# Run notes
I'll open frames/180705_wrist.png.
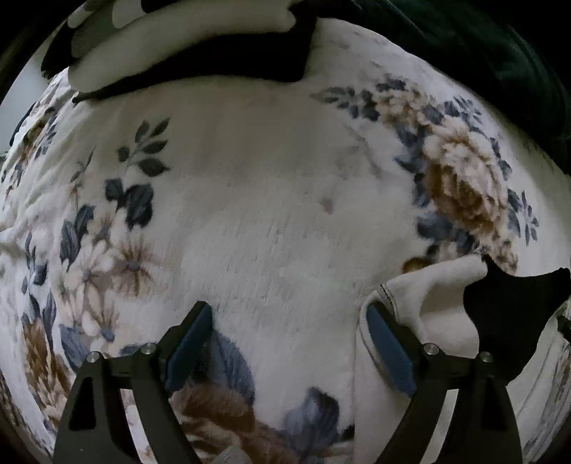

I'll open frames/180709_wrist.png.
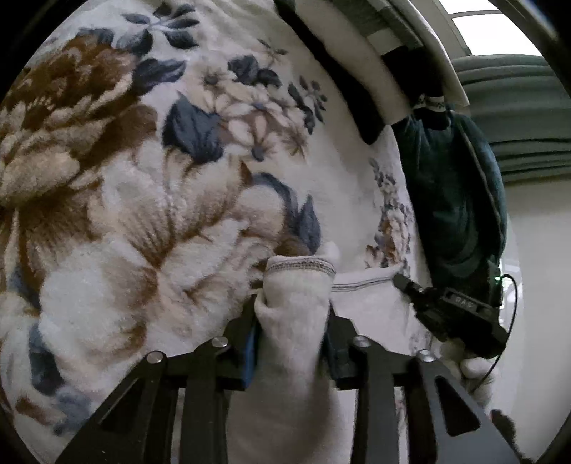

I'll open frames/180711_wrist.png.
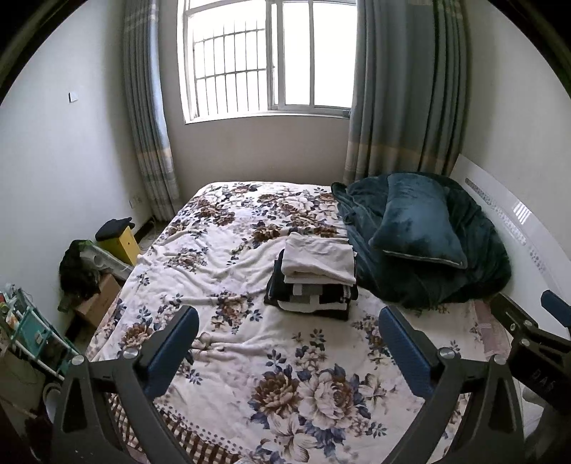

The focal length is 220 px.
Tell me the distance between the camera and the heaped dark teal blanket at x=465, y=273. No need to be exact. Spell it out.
Six hundred sixty-six millimetres

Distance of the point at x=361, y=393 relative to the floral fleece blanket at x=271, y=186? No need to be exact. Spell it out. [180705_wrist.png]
One hundred twenty millimetres

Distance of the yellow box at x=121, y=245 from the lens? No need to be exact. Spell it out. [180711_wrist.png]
One thousand three hundred eleven millimetres

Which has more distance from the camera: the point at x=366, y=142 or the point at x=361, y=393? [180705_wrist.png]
The point at x=366, y=142

